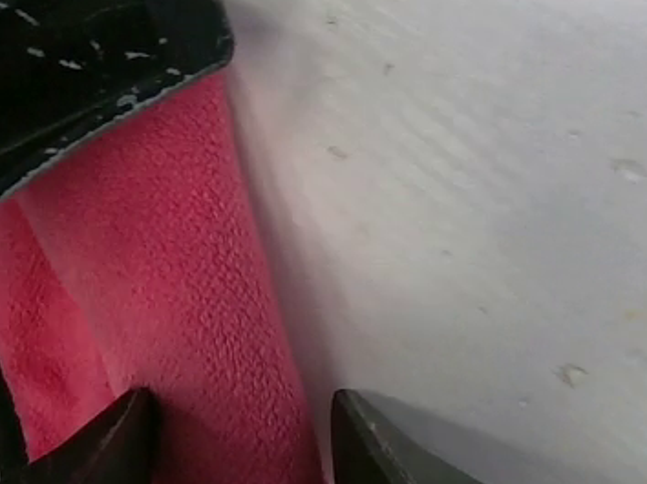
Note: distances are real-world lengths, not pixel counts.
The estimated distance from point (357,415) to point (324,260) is 3.5 cm.
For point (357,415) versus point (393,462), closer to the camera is point (393,462).
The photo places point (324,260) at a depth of 14.6 cm.
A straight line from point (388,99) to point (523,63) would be 2.3 cm long.
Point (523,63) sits 12.2 cm from the camera.
